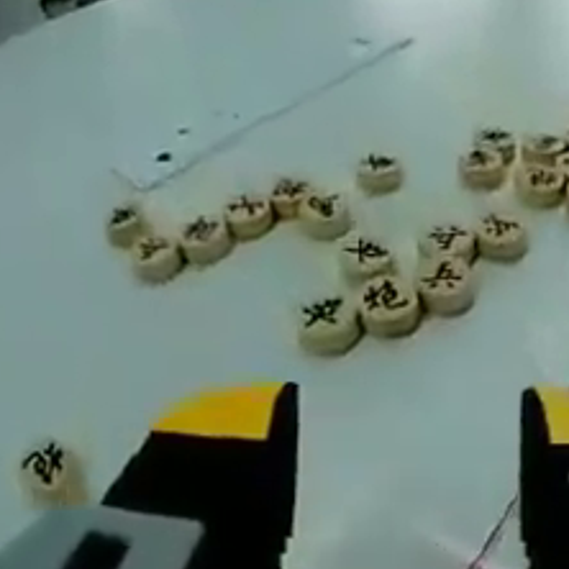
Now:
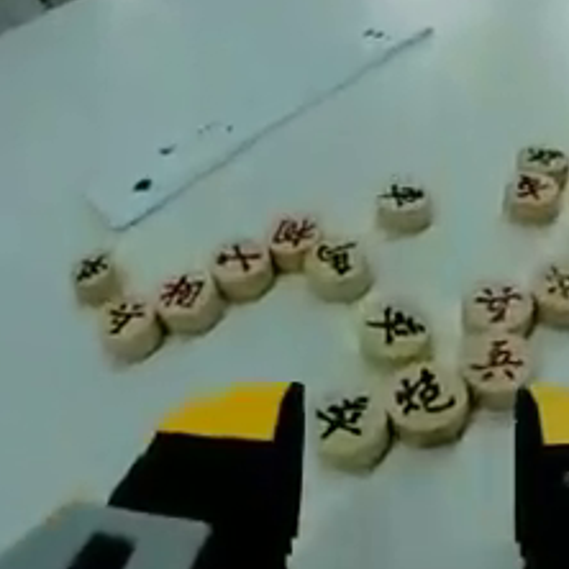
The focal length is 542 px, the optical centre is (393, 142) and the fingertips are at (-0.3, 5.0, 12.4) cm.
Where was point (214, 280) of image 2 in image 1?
[225, 222]
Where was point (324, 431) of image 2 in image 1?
[308, 321]
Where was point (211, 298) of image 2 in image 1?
[222, 235]
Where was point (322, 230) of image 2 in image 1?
[313, 187]
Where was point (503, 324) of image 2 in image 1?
[449, 250]
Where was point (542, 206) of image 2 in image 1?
[488, 172]
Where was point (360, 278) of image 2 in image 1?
[341, 220]
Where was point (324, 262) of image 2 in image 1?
[313, 209]
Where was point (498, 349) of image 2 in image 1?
[443, 268]
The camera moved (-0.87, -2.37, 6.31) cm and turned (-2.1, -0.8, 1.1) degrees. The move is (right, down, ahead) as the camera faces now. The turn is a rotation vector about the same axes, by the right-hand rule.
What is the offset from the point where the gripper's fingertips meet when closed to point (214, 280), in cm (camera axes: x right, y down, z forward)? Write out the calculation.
Same point in image 1: (225, 222)
Lens distortion: large, but it has little effect on this depth
Corrected for the turn = (225, 222) rotated by (2.1, 0.8, -1.1) degrees = (235, 205)
Shift in y = 205 - 280 = -75 px
Pixels from centre = 205 - 142 = 63 px
Depth = (focal length * move down - pixels from centre * move ahead) / shift = (542 * (-2.37) - 63 * 6.31) / (-75) = (-1284.54 - 397.53) / (-75) = -1682.07 / (-75) = 22.4 cm
Right of the camera ~ -7.9 cm
Down from the camera ~ 6.1 cm
From the fingertips = (right, down, depth) - fingertips = (-7.9, 6.1, 22.4) - (-0.3, 5.0, 12.4) = (-7.6, 1.1, 10.0) cm
Would the fingertips close on that exact spot? no
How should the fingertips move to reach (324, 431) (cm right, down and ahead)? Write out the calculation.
Same point in image 1: (308, 321)
Lens distortion: too large to triangulate
Depth ~ 15.0 cm
Right of the camera ~ -2.1 cm
Down from the camera ~ 9.0 cm
From the fingertips = (right, down, depth) - fingertips = (-2.1, 9.0, 15.0) - (-0.3, 5.0, 12.4) = (-1.8, 4.0, 2.6) cm
Would the fingertips close on that exact spot? no
